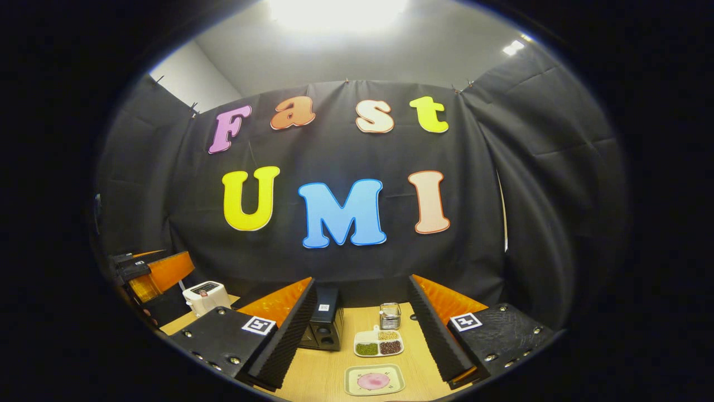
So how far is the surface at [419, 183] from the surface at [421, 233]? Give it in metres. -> ~0.261 m
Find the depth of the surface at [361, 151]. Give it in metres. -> ~0.794 m
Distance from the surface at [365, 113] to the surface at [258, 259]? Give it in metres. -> ~0.981 m
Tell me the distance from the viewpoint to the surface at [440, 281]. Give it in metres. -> ~0.734 m
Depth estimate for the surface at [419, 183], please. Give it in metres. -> ~0.792 m
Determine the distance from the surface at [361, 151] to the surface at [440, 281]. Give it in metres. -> ~0.807 m
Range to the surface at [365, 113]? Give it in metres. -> ~0.840 m
